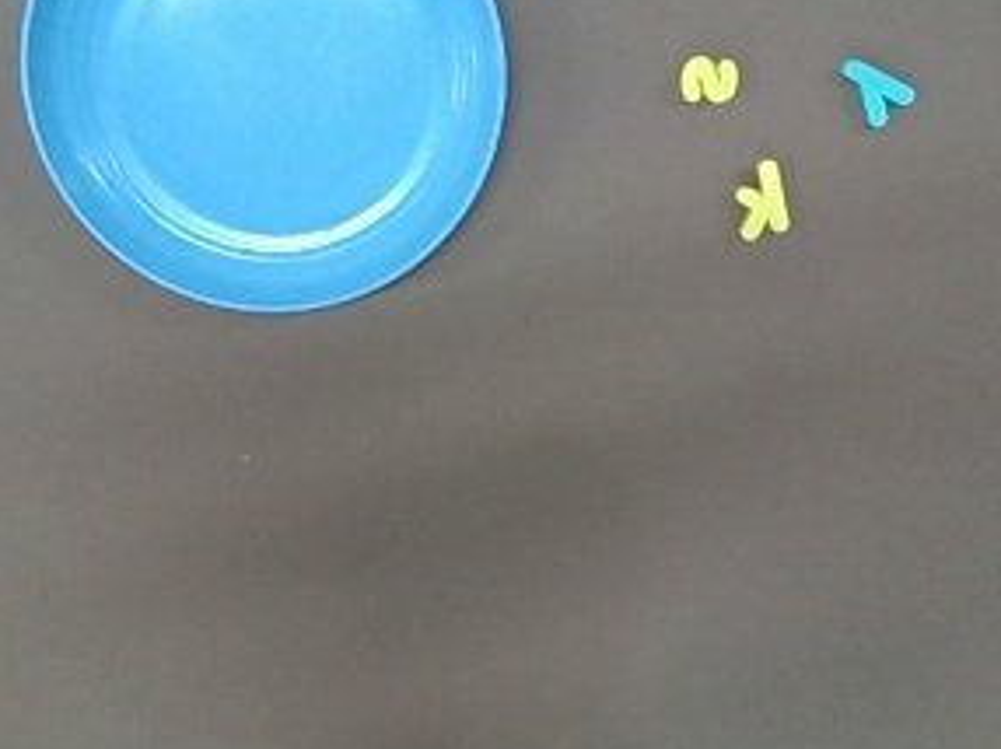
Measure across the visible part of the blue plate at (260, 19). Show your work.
Actual span ≈ 19.6 cm
Edge pixels: (26, 68), (505, 68)
Apparent span = 505 - 26 = 479 px
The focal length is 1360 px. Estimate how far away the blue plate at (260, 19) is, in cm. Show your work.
Distance from the camera = focal length · actual span / apparent span = 1360 · 19.6 / 479 = 55.6 cm
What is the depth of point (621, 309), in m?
0.62
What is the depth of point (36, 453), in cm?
61.8
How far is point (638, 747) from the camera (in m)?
0.68
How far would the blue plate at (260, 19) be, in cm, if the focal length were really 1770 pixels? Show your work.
Distance from the camera = focal length · actual span / apparent span = 1770 · 19.6 / 479 = 72.4 cm
